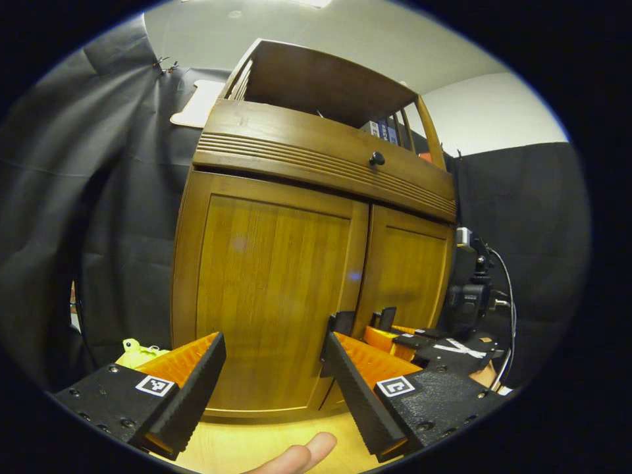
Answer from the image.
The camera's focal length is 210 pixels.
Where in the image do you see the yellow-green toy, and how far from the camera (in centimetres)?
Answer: [137, 350], 25.0 centimeters
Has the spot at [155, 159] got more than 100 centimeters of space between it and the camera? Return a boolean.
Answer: False
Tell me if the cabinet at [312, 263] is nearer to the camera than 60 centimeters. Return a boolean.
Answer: True
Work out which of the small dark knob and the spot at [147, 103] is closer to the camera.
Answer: The small dark knob.
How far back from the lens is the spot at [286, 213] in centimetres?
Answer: 27.0 centimeters.
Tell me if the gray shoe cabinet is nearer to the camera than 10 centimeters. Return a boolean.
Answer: Not in this picture.
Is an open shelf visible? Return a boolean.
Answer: True
